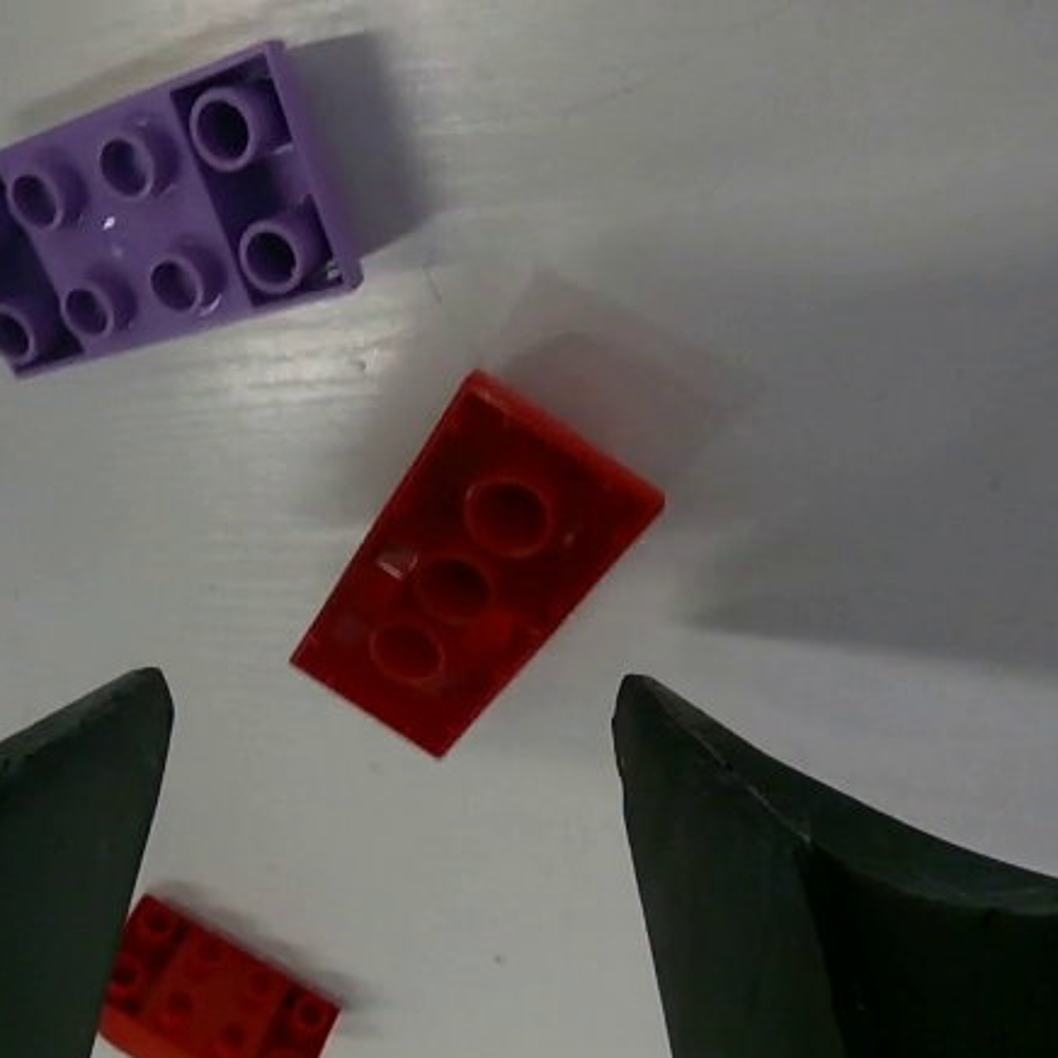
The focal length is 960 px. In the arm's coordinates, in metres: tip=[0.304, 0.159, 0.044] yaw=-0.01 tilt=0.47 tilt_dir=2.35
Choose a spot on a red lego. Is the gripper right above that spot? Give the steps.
Red lego: at (476, 559)
Going straight down, the gripper lands at: (408, 662)
Error right in the picture ≈ 0.011 m
Error up in the picture ≈ 0.022 m
Picture right, in the arm's axes = (cos(yaw), sin(yaw)) = (cos(-0.01), sin(-0.01)) = (1.000, -0.010)
Picture up, in the arm's axes = (-sin(yaw), cos(yaw)) = (0.010, 1.000)
Move = error right · picture right + error up · picture up = 0.011 · (1.000, -0.010) + 0.022 · (0.010, 1.000) = (0.011, 0.022) m
Target = tip + move = (0.304, 0.159) + (0.011, 0.022) = (0.315, 0.181) m
Length of the move = √(0.011² + 0.022²) = 0.025 m
Lined up (within 0.02 m)? 0.025 ≥ 0.02, so no
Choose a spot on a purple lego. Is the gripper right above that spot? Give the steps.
Purple lego: at (139, 205)
Going straight down, the gripper lands at: (408, 662)
Error right in the picture ≈ -0.039 m
Error up in the picture ≈ 0.070 m
Picture right, in the arm's axes = (cos(yaw), sin(yaw)) = (cos(-0.01), sin(-0.01)) = (1.000, -0.010)
Picture up, in the arm's axes = (-sin(yaw), cos(yaw)) = (0.010, 1.000)
Move = error right · picture right + error up · picture up = -0.039 · (1.000, -0.010) + 0.070 · (0.010, 1.000) = (-0.038, 0.070) m
Target = tip + move = (0.304, 0.159) + (-0.038, 0.070) = (0.266, 0.229) m
Length of the move = √((-0.038)² + 0.070²) = 0.080 m
Lined up (within 0.02 m)? 0.080 ≥ 0.02, so no
